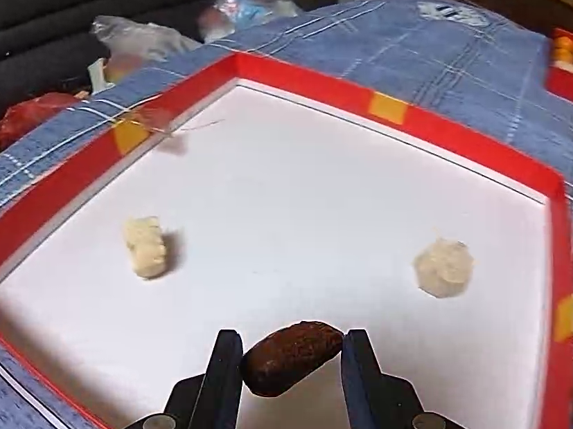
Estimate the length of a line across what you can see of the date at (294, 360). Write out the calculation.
Actual size ≈ 1.5 cm
Opposite edges: (275, 332), (306, 376)
Apparent size = √((306 − 275)² + (376 − 332)²) = 54 px
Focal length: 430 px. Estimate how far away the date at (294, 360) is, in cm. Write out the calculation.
Depth = focal length × actual size ÷ apparent size = 430 × 1.5 ÷ 54 = 11.9 cm
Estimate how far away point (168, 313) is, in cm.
17.9
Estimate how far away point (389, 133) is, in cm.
29.2
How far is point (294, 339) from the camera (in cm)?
11.8
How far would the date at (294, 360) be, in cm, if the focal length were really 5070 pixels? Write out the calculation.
Depth = focal length × actual size ÷ apparent size = 5070 × 1.5 ÷ 54 = 140.8 cm
